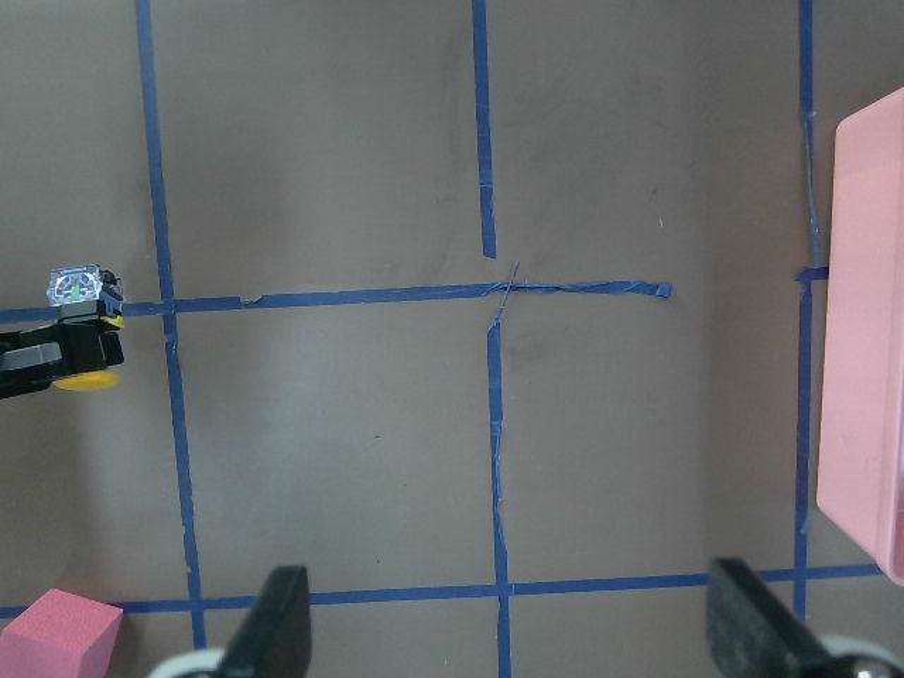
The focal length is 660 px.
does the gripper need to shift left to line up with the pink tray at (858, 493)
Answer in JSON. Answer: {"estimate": false}
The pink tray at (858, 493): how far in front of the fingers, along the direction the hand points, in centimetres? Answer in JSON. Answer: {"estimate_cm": 28.4}
